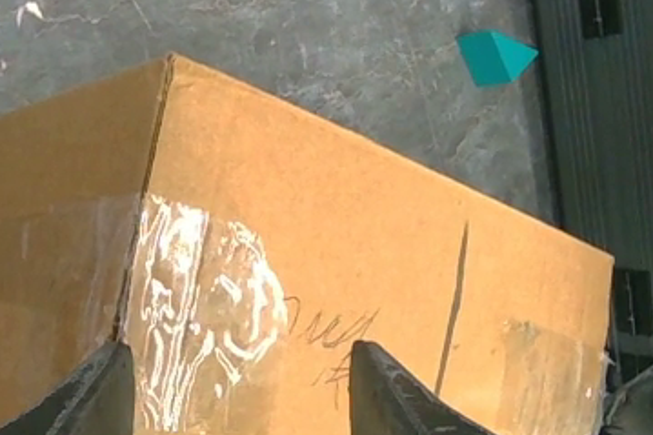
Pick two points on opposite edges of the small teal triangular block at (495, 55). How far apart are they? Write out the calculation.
Real span ≈ 3.9 cm
Edges: (466, 63), (532, 47)
Span in the image = √((532 - 466)² + (63 - 47)²) = 68 px
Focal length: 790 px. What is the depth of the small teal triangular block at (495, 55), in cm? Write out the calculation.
Depth = focal length × real span / span in the image = 790 × 3.9 / 68 = 45.3 cm
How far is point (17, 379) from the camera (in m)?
0.206
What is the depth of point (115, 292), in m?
0.172
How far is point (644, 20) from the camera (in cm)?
44.9
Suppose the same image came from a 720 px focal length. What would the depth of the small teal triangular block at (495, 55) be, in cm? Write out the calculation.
Depth = focal length × real span / span in the image = 720 × 3.9 / 68 = 41.3 cm
